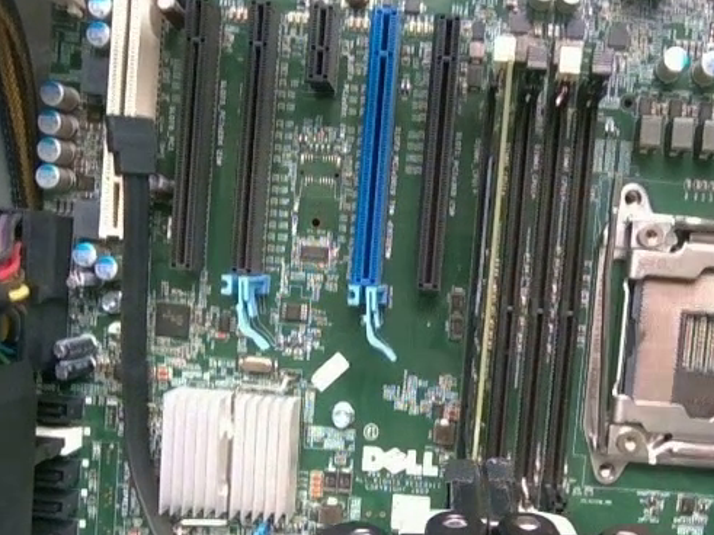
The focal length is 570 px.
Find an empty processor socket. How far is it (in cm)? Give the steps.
Position in the image: (701, 339)
Endpoints: (694, 465), (712, 218)
Size in pixels = sqrt((712 - 694)**2 + (465 - 218)**2) = 248 px
Real size ~ 8.4 cm
Depth = focal length * real size / size in pixels = 570 * 8.4 / 248 = 19.3 cm
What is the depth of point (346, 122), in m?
0.20
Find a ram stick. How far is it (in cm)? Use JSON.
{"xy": [489, 265], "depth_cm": 19.5}
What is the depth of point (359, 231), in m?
0.19
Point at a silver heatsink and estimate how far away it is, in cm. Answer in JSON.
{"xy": [229, 455], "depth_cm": 19.2}
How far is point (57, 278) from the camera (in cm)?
18.9
